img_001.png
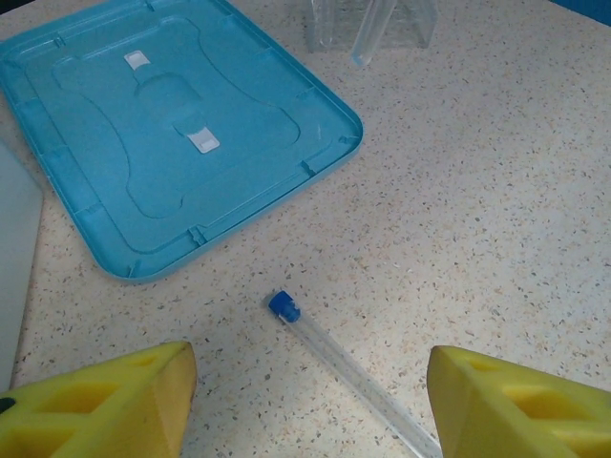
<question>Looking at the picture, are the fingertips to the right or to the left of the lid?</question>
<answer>right</answer>
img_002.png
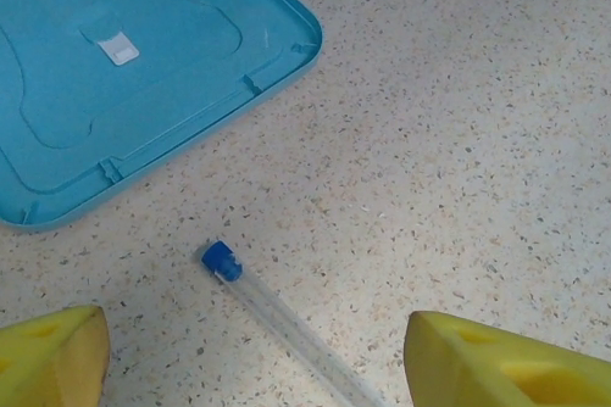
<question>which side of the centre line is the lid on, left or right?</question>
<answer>left</answer>
